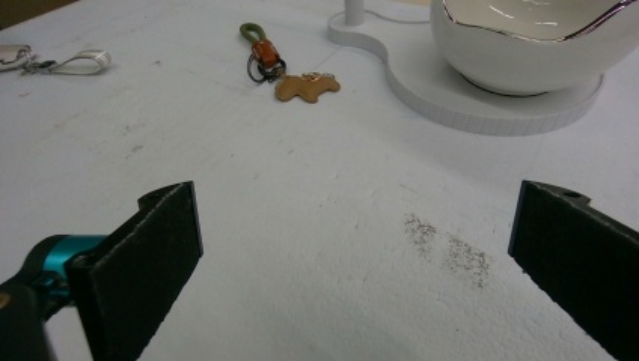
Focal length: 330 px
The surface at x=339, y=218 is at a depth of 0.199 meters.
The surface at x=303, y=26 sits 0.382 meters from the camera.
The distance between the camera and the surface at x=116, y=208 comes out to 0.222 meters.
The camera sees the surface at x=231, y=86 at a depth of 0.309 meters.
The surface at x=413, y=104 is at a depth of 0.258 meters.
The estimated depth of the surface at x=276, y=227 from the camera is 0.199 meters.
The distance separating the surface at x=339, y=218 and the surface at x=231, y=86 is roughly 0.184 meters.
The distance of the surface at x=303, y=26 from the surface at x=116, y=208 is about 0.284 meters.
